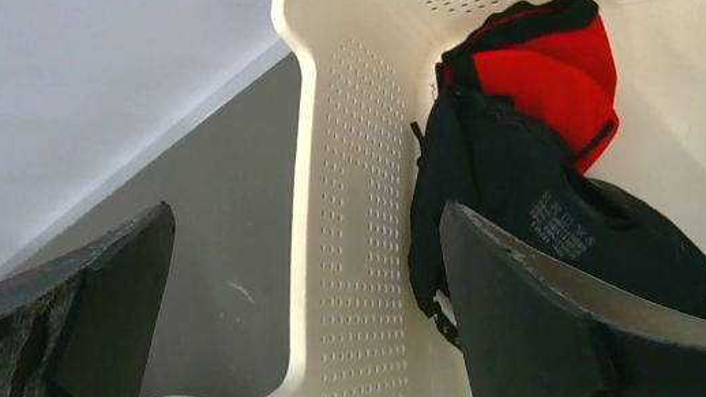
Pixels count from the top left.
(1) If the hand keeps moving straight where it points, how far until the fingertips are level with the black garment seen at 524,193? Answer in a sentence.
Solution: The remaining forward travel before the fingers are even with the black garment seen at 524,193 is 12.2 cm.
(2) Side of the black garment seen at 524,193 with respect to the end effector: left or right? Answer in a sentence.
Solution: To line up with the black garment seen at 524,193, the gripper must shift right.
